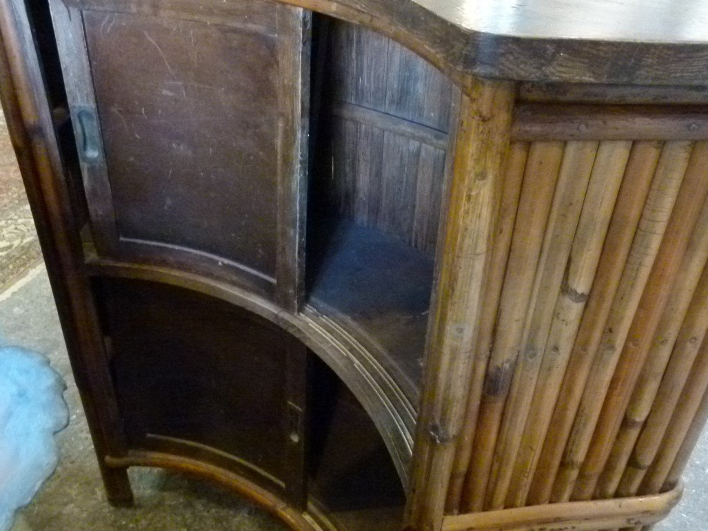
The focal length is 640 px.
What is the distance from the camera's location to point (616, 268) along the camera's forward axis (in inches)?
25.3

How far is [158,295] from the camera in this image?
1215 mm

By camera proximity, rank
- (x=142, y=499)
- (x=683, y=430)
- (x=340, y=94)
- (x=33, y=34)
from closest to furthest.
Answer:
(x=683, y=430), (x=33, y=34), (x=340, y=94), (x=142, y=499)

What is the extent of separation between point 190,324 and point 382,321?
0.44 metres

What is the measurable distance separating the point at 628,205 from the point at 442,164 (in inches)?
17.5

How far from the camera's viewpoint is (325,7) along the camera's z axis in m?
0.70

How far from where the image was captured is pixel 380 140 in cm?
111

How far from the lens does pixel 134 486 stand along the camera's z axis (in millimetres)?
1622

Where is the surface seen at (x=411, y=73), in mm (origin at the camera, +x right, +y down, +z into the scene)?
(92, -307, 1017)

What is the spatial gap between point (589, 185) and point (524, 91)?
0.12m

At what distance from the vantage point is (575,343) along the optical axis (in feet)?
2.31

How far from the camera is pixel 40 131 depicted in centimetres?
103

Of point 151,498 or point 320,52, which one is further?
point 151,498

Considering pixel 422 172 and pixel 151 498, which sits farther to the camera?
pixel 151 498

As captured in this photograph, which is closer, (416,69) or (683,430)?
(683,430)

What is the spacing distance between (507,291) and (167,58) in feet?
1.93

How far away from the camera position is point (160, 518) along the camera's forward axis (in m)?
1.54

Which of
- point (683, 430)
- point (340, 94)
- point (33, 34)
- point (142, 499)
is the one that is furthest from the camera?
point (142, 499)

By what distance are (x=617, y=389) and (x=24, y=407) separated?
3.82 feet

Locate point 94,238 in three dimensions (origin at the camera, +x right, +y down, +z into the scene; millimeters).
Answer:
(-454, -47, 1136)

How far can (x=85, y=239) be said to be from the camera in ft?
3.86

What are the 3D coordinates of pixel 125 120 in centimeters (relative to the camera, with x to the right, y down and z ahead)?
(-35, -22, 99)

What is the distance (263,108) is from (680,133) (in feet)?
1.72
